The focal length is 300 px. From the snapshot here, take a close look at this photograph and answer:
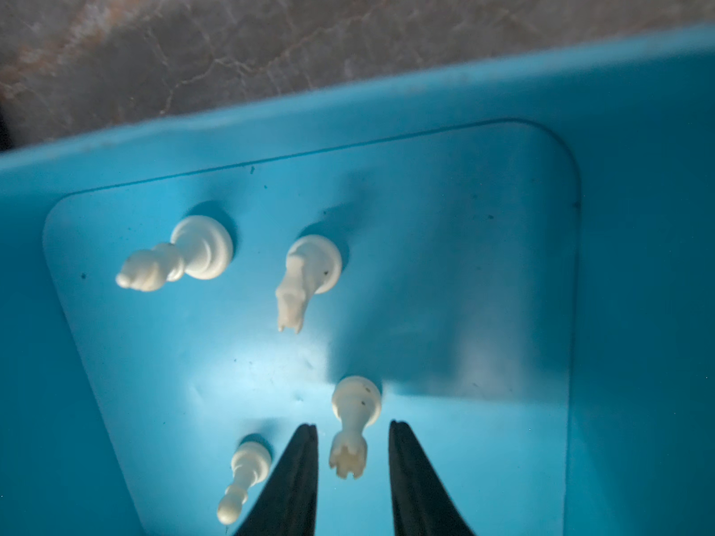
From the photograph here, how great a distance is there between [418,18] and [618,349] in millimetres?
96

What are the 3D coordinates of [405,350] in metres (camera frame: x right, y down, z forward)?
(0.016, 0.027, 0.105)

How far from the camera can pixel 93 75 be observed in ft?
0.311

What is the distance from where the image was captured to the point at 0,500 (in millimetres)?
91

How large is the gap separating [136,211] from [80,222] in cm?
2.3

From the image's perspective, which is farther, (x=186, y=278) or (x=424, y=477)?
(x=186, y=278)

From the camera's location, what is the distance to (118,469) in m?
0.130

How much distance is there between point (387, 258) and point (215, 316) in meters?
0.066

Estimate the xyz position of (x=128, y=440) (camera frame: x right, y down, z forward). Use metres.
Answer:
(-0.099, 0.070, 0.128)

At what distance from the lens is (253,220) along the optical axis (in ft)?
0.324

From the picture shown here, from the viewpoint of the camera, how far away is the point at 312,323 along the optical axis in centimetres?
10.6

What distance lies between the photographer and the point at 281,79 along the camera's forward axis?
0.090m

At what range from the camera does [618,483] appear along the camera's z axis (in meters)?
0.080

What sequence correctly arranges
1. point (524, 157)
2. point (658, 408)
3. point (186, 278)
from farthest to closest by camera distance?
point (186, 278), point (524, 157), point (658, 408)

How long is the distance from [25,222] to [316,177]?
10.1cm

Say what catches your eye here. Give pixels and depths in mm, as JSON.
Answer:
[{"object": "white bishop", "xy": [191, 255], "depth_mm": 88}, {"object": "blue tray", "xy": [675, 232], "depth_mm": 57}]

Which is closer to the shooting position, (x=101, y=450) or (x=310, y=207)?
(x=310, y=207)

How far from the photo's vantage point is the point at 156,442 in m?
0.127
